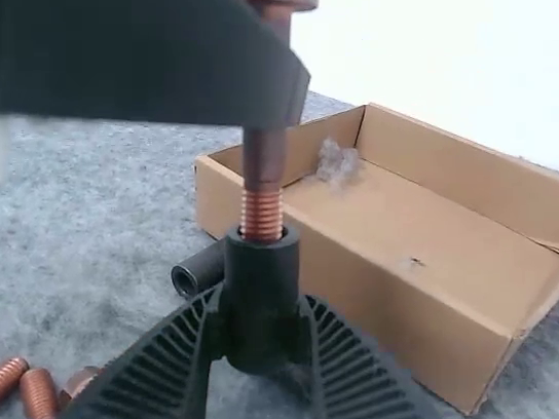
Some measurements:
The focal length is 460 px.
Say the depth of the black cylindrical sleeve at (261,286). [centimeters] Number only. 11.2
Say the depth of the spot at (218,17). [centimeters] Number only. 6.3
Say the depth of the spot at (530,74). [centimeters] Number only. 35.4
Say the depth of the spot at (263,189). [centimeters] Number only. 10.9
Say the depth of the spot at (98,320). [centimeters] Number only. 18.7
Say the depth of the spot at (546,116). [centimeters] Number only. 36.0
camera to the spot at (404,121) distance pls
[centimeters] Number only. 30.1
